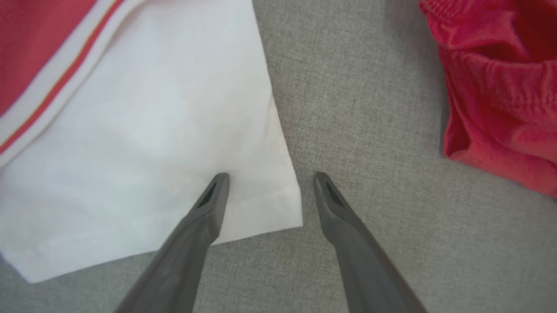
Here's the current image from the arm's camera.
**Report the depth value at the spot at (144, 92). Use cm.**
approx. 9.5 centimetres

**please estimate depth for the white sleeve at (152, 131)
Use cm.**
approx. 9.5 centimetres

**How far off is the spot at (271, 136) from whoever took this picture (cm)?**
approx. 10.0 centimetres

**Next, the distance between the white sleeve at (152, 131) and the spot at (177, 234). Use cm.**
approx. 5.1 centimetres

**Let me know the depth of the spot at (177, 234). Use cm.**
approx. 6.9 centimetres

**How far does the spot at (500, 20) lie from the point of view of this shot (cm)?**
approx. 7.6 centimetres

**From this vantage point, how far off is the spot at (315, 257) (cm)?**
approx. 10.3 centimetres

